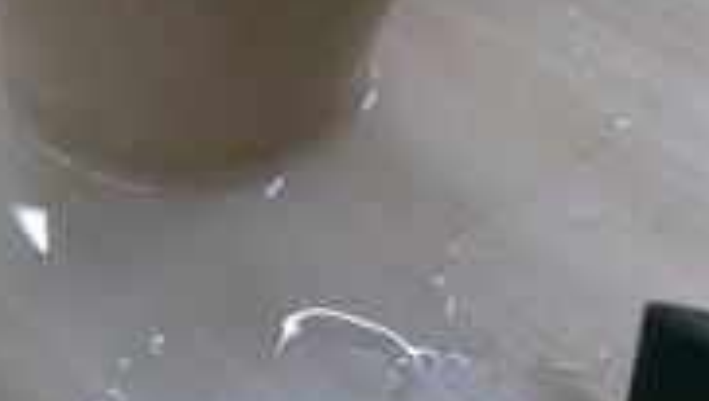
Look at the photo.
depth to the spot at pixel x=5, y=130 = 12.0 centimetres
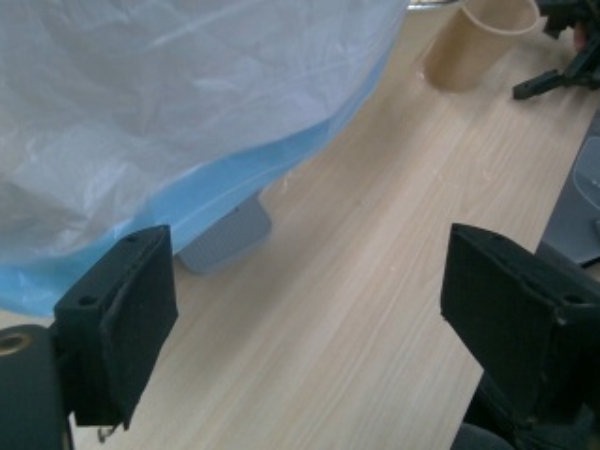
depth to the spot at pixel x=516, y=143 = 42.0 centimetres
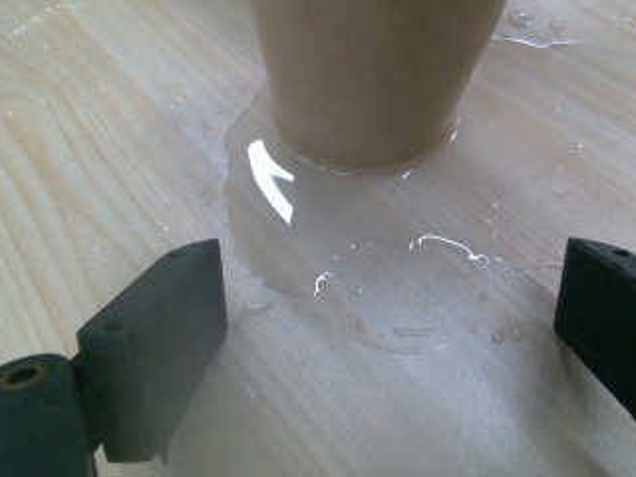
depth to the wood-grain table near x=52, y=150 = 13.8 centimetres
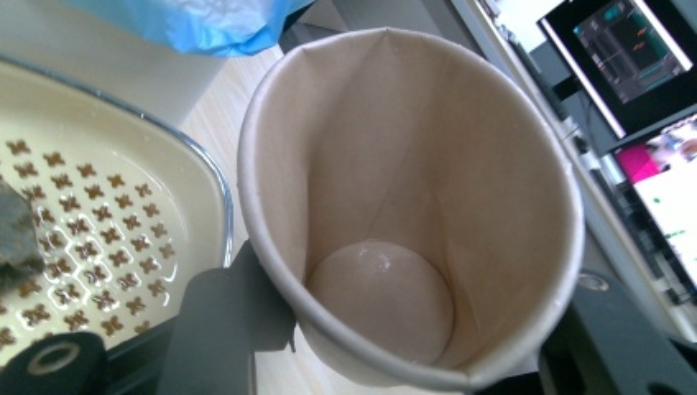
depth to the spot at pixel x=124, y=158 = 17.9 centimetres
